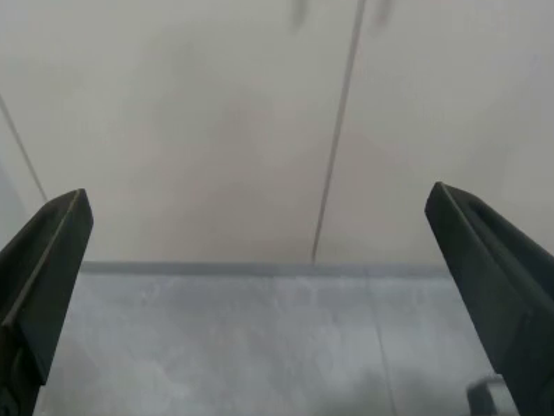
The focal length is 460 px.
> I want to know how far the grey floor at column 229, row 356 is from the camera.
726 mm
> need distance point column 165, row 6 to the grey floor at column 229, row 356
524 mm
> What distance separates point column 141, row 123 from the camera?
520 mm
